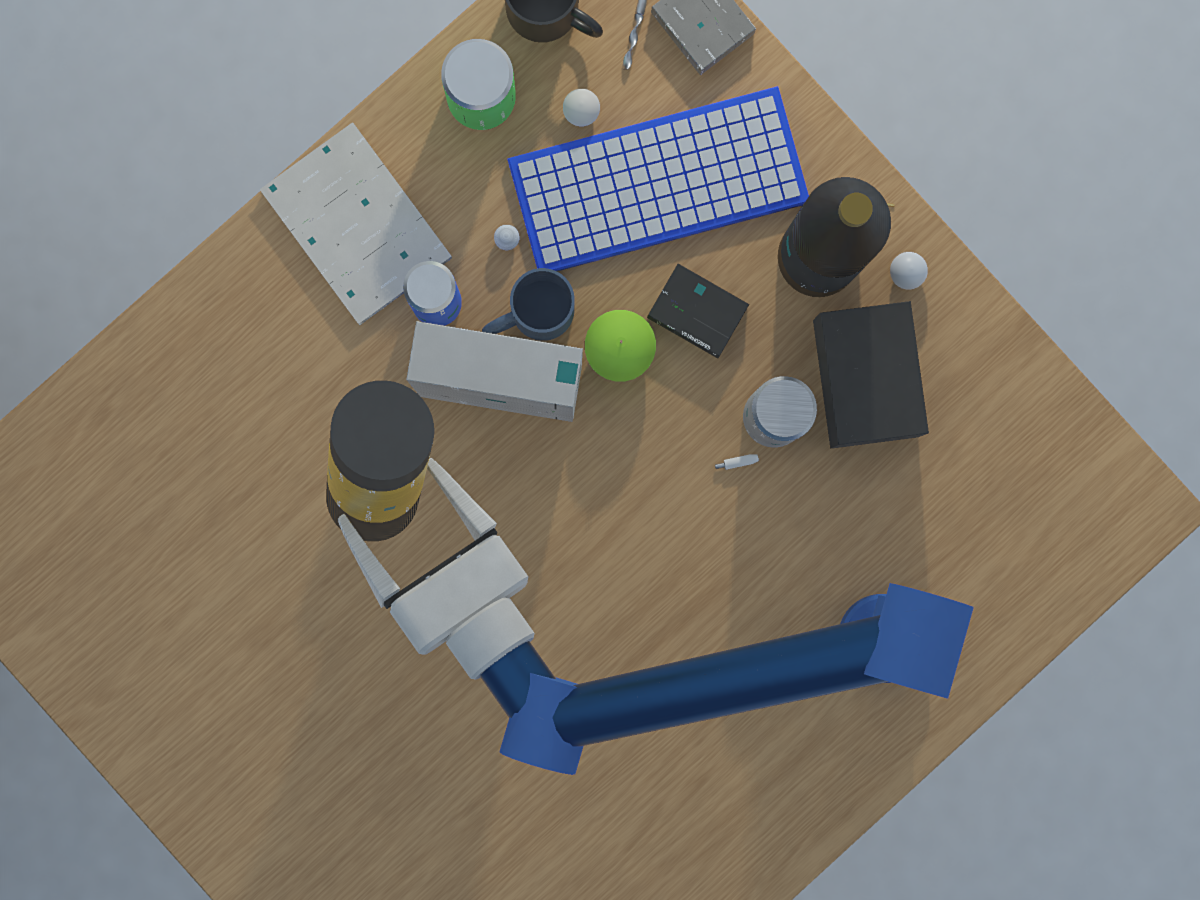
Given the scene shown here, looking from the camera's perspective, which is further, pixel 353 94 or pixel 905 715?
pixel 353 94

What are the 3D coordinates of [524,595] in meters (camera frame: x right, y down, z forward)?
(-0.080, 0.155, 2.318)

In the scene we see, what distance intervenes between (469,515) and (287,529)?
39.4 cm

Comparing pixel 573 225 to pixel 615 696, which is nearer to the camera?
pixel 615 696

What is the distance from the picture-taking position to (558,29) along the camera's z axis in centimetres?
231.2

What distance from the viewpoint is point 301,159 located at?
2326mm

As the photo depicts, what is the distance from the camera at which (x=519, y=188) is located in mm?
2328

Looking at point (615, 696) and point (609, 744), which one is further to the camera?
point (609, 744)

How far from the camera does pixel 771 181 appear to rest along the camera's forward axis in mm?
2329

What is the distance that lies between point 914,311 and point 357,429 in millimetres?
745

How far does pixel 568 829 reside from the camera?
2.31m

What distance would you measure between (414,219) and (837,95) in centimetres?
114.8

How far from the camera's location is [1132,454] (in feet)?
7.66

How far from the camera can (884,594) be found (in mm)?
2292

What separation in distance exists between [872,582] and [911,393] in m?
0.21

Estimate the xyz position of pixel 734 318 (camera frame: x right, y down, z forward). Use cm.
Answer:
(14.2, -13.9, 231.0)

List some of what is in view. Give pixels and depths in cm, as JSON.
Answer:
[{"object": "plug", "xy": [737, 462], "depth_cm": 231.9}, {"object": "can", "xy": [432, 293], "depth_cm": 220.0}]

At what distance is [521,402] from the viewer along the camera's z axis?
216.8cm
